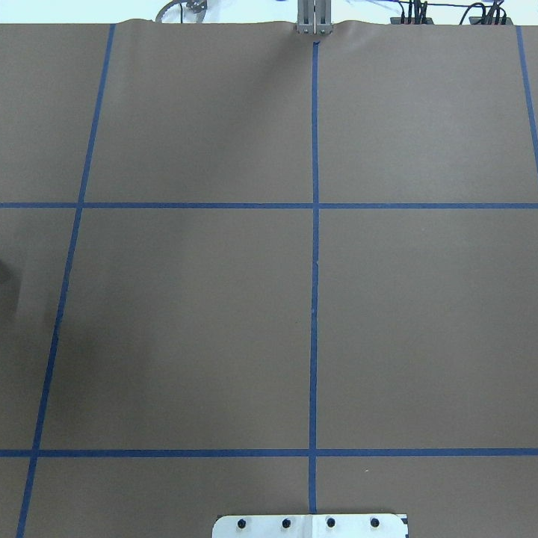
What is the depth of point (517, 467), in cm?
75.6
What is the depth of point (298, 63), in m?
1.009
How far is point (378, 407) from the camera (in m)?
0.785
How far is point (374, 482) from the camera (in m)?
0.745
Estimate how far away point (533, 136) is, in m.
0.954
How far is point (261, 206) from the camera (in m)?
0.899
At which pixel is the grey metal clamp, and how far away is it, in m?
(198, 7), 1.174 m
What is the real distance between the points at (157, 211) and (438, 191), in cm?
48.7
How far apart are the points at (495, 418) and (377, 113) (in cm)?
57.0
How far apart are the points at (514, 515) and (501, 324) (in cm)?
27.5
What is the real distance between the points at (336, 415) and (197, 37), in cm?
76.5
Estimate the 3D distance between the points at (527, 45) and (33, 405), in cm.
108.0
